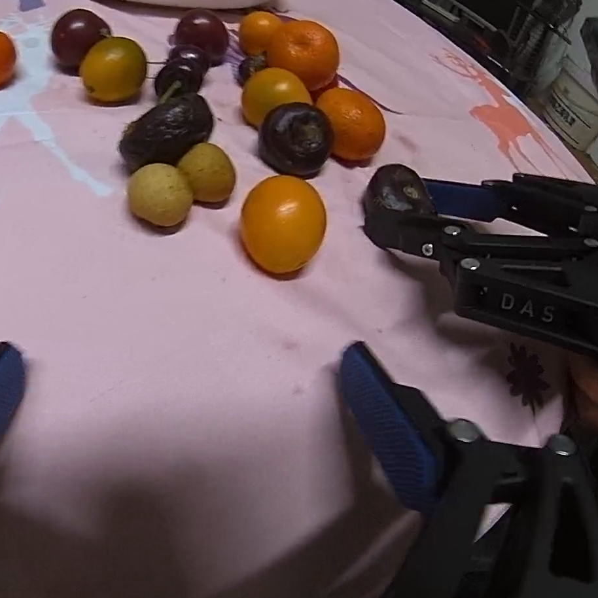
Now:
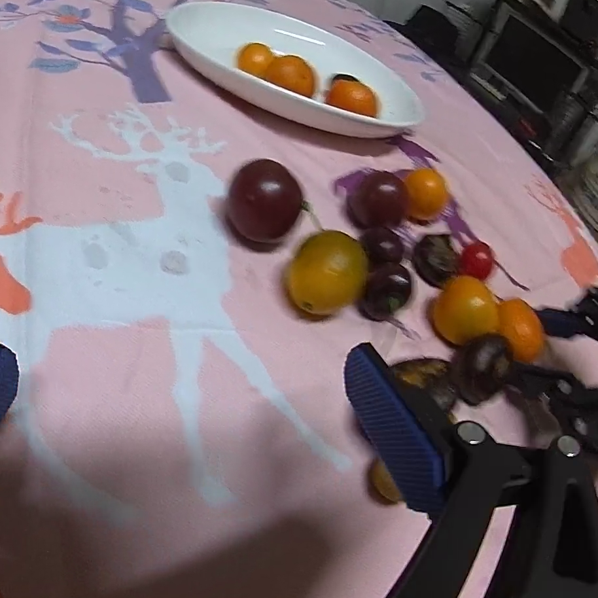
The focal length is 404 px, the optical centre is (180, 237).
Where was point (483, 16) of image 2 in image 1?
out of view
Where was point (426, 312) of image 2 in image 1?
[240, 109]
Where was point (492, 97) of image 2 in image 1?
[443, 18]
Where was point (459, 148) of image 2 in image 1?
[346, 23]
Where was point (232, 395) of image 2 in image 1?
[18, 146]
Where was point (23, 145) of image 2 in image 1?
out of view
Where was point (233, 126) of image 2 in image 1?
hidden
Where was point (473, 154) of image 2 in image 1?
[365, 28]
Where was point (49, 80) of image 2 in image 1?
out of view
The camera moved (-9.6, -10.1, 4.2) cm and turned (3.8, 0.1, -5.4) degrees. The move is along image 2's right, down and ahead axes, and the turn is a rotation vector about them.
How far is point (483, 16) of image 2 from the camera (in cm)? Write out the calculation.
Same point in image 1: out of view, so can't triangulate
Depth by eye ≈ 114.5 cm
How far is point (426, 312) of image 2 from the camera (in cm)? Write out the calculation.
Same point in image 1: (240, 109)
Lens distortion: too large to triangulate
Depth by eye ≈ 19.5 cm
